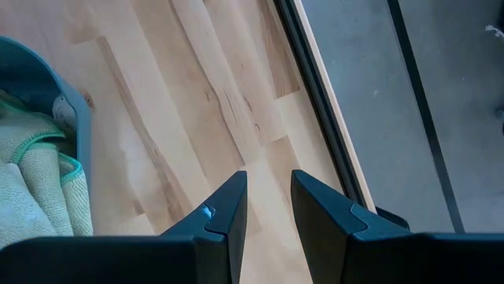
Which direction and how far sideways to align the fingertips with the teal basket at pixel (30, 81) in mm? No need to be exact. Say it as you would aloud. left by two hundred fifty millimetres
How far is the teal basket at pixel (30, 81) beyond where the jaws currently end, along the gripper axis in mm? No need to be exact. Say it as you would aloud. one hundred eighty-four millimetres
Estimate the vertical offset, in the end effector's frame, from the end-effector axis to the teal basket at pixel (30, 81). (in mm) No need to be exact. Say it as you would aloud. up by nineteen millimetres
